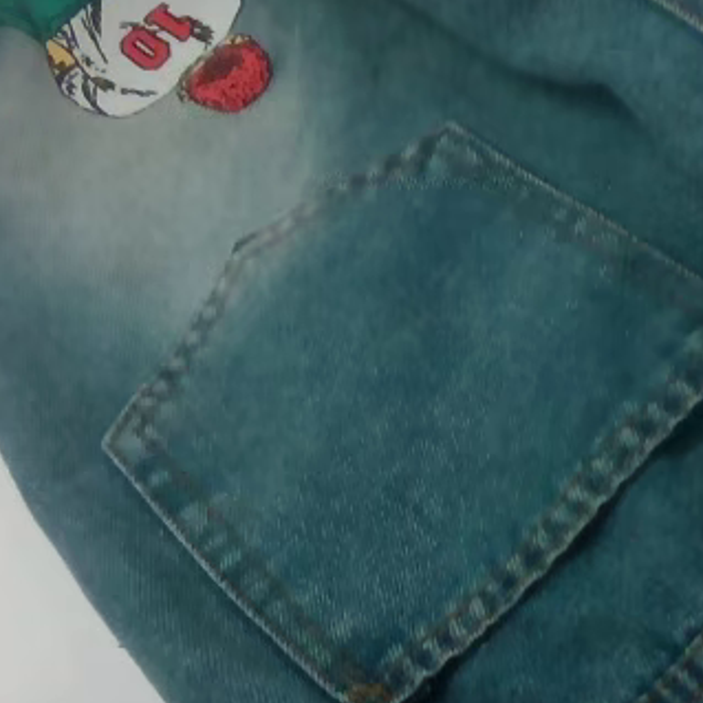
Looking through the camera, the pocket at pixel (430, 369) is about 307mm away.
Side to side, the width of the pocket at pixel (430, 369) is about 120mm.
